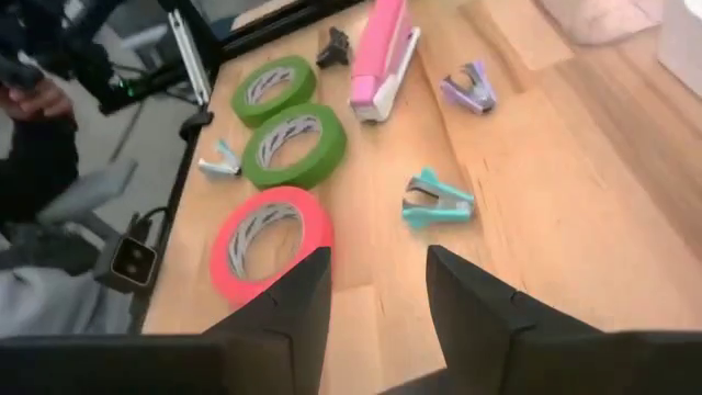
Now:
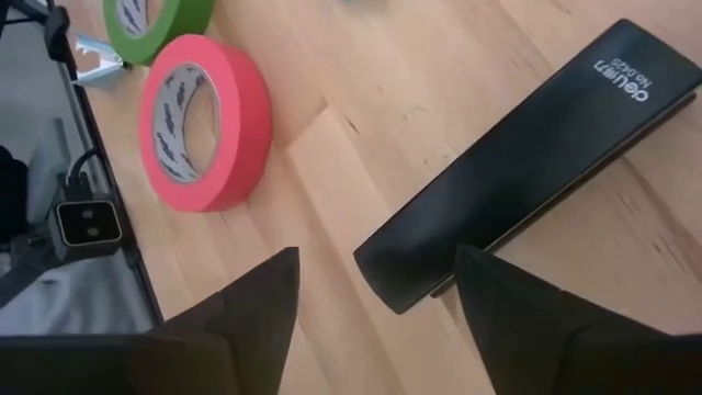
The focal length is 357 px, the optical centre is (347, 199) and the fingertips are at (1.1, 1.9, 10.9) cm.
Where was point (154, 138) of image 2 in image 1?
[233, 233]
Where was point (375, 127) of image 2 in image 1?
[397, 318]
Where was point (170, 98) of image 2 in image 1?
[261, 215]
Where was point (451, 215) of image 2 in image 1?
out of view
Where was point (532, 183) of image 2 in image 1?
out of view
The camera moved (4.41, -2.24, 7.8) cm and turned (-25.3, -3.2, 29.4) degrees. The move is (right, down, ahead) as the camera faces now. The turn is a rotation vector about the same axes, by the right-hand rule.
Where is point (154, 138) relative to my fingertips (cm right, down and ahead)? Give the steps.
Same point in image 1: (233, 233)
Lens distortion: small
Without the rotation = (233, 233) rotated by (25.3, 3.2, -29.4) degrees = (243, 127)
Disparity in x = 243 − 154 = 89 px
Pixels from centre = 243 − 347 = -104 px
Depth = (focal length × move right − pixels from centre × move ahead) ÷ disparity = (357 × 4.41 − (-104) × 7.8) ÷ 89 = (1574.37 − (-811.2)) ÷ 89 = 2385.57 ÷ 89 = 26.8 cm
Right of the camera ≈ -14.7 cm
Down from the camera ≈ -4.6 cm
Offset = (right, down, depth) − fingertips = (-14.7, -4.6, 26.8) − (1.1, 1.9, 10.9) = (-15.8, -6.5, 15.9) cm
If I closed now, would that point be between the fingertips? no
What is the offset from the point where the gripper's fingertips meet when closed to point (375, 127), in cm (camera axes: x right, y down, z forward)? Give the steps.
Same point in image 1: (397, 318)
Lens distortion: small
Without the rotation = (397, 318) rotated by (25.3, 3.2, -29.4) degrees = (427, 119)
Disparity in x = 427 − 375 = 52 px
Pixels from centre = 427 − 347 = 80 px
Depth = (focal length × move right − pixels from centre × move ahead) ÷ disparity = (357 × 4.41 − 80 × 7.8) ÷ 52 = (1574.37 − 624) ÷ 52 = 950.37 ÷ 52 = 18.3 cm
Right of the camera = (x − centre x) × depth ÷ focal length = (375 − 347) × 18.3 ÷ 357 = 1.4 cm
Down from the camera = (y − centre y) × depth ÷ focal length = (127 − 199) × 18.3 ÷ 357 = -3.7 cm
Offset = (right, down, depth) − fingertips = (1.4, -3.7, 18.3) − (1.1, 1.9, 10.9) = (0.3, -5.6, 7.4) cm
If I closed now, would that point be between the fingertips? no
